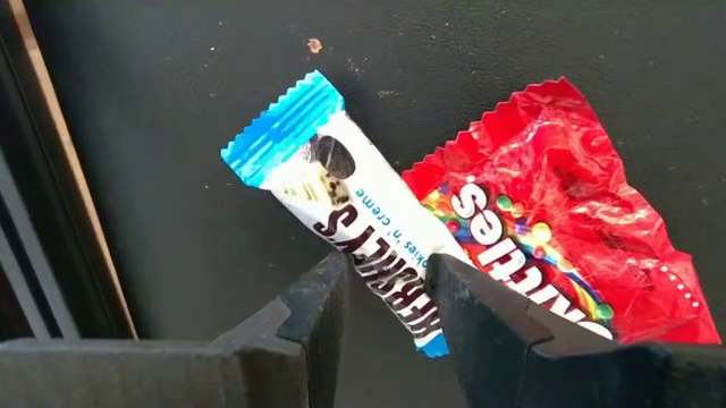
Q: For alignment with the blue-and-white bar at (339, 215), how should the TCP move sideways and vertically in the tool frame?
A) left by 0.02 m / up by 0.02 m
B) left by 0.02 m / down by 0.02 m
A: A
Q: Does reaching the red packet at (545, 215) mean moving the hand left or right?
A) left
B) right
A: B
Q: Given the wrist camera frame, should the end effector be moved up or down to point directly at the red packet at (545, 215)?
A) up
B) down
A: A
